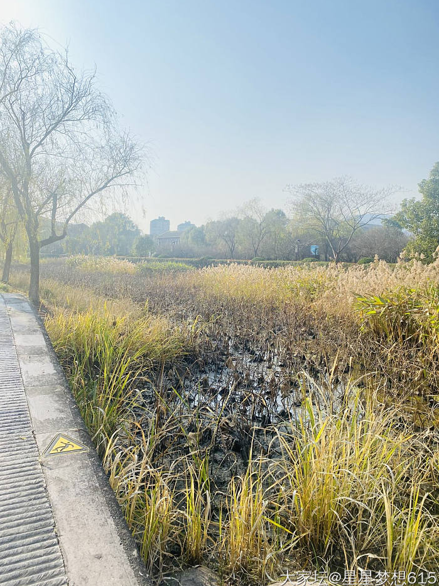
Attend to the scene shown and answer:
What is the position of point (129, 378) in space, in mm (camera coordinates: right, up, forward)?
(-983, -941, 3950)

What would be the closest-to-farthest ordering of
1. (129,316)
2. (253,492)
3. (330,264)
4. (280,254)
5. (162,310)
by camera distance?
1. (253,492)
2. (129,316)
3. (162,310)
4. (330,264)
5. (280,254)

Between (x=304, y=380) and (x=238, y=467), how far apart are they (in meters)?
1.70

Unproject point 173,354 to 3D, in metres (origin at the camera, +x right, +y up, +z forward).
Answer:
(-0.59, -0.79, 4.64)

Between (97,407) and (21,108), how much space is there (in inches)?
300

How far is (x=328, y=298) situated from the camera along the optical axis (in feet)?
21.3

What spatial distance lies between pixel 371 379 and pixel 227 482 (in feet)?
6.78

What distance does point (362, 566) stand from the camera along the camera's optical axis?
5.51ft

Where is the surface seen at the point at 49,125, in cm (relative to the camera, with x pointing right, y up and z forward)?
(-378, 373, 806)

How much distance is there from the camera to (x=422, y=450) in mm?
2062

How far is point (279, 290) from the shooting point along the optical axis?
838 cm

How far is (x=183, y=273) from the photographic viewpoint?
48.7 ft

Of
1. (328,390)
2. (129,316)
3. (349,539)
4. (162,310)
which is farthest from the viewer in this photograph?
(162,310)

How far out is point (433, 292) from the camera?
448cm

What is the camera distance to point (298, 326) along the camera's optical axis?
5998mm

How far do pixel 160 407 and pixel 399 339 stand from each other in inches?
108

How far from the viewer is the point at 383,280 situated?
556cm

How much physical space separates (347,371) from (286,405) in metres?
1.28

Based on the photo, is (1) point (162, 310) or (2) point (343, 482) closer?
(2) point (343, 482)

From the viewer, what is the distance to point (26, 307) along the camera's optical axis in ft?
19.8

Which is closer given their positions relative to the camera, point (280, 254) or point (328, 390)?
point (328, 390)

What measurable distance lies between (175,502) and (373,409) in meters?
1.74

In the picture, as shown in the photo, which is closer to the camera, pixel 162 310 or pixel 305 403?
pixel 305 403
